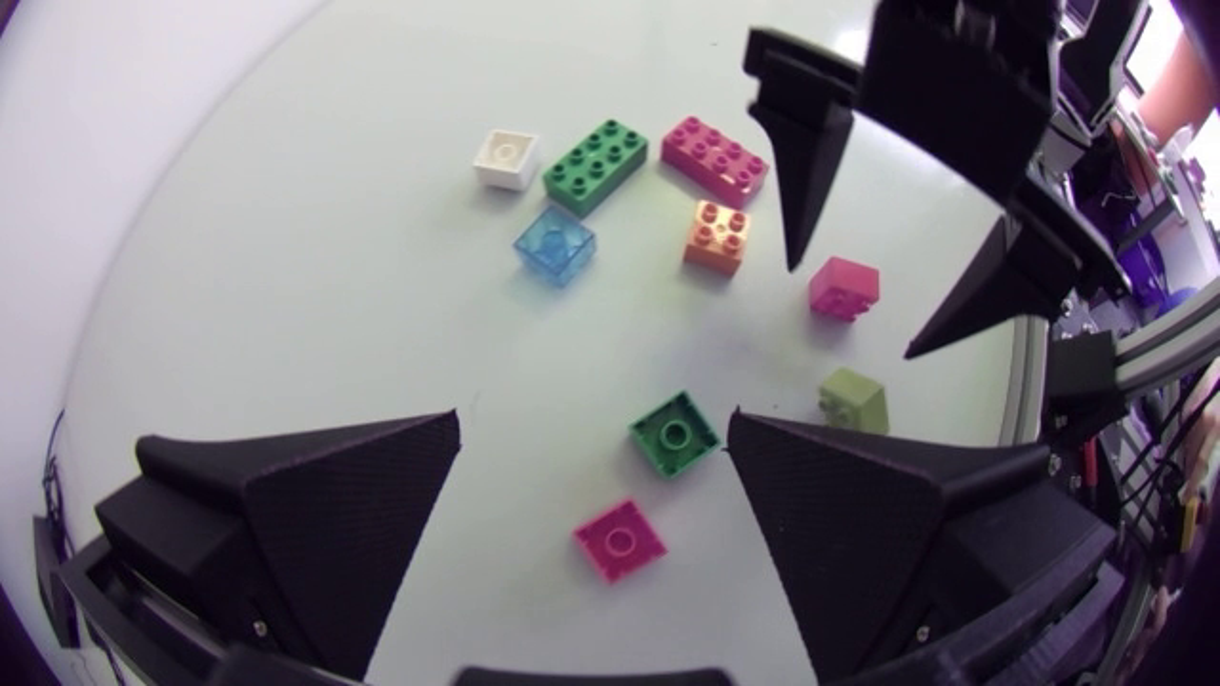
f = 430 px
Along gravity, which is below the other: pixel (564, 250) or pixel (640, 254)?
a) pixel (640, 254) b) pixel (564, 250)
a)
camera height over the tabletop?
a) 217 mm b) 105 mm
a)
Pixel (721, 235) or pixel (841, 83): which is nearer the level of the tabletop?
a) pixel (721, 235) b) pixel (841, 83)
a)
